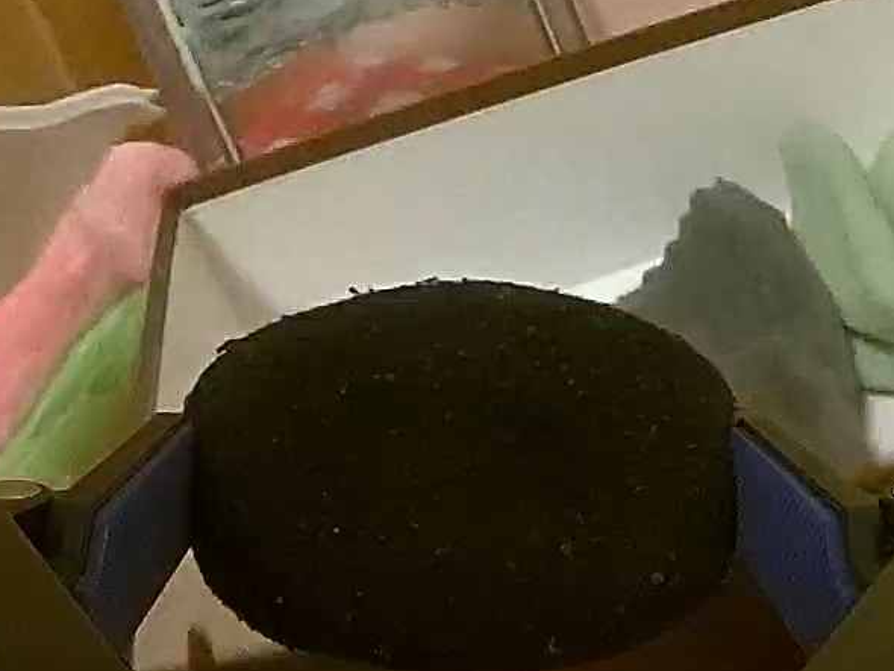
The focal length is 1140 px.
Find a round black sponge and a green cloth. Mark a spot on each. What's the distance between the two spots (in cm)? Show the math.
Round black sponge: at (446, 476), depth ~ 12.6 cm
Green cloth: at (75, 420), depth ~ 45.1 cm
Difference across the image ~ 17.6 cm
Depth difference = 45.1 - 12.6 = 32.5 cm
Distance = sqrt(difference across the image**2 + depth difference**2) = sqrt(17.6**2 + 32.5**2) = 37.0 cm
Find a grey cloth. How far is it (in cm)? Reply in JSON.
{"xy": [732, 284], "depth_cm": 41.9}
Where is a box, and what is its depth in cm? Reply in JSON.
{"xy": [555, 174], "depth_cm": 48.5}
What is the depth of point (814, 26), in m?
0.46
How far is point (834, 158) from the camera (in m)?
0.43
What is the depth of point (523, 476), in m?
0.13
